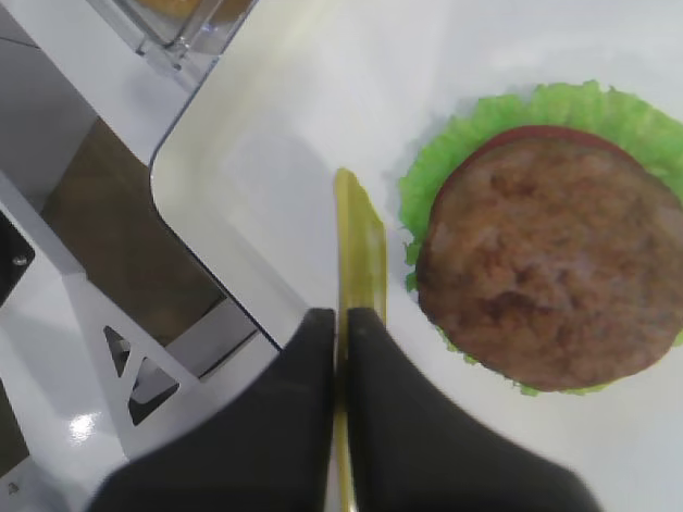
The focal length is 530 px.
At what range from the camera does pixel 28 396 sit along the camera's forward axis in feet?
1.54

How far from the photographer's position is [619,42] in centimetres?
20.7

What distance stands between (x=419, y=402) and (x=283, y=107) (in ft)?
0.69

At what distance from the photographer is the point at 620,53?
0.679ft

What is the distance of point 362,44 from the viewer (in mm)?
243

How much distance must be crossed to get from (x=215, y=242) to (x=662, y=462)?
221 mm

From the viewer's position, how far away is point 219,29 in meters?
0.23

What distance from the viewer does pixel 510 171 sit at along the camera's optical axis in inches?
7.23

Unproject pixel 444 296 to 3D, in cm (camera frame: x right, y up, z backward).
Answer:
(3.9, -1.5, -20.0)

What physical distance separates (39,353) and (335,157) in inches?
13.03

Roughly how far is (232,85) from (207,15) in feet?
0.13

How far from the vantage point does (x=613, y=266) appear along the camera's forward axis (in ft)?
0.58

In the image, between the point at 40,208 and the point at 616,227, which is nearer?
the point at 616,227

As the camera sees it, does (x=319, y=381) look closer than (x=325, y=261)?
Yes

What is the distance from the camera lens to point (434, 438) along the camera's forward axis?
66 millimetres

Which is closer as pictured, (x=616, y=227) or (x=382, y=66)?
(x=616, y=227)

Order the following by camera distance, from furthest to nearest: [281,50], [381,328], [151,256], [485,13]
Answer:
[151,256]
[281,50]
[485,13]
[381,328]

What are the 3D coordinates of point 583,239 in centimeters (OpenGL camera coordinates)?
(8.2, 0.6, -18.0)

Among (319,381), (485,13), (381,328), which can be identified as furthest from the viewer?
(485,13)

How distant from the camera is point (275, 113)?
0.26 meters

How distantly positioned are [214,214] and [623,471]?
22.2 cm

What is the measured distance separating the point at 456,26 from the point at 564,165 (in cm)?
8.9

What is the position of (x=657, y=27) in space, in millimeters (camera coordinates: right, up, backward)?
(121, 87, -201)
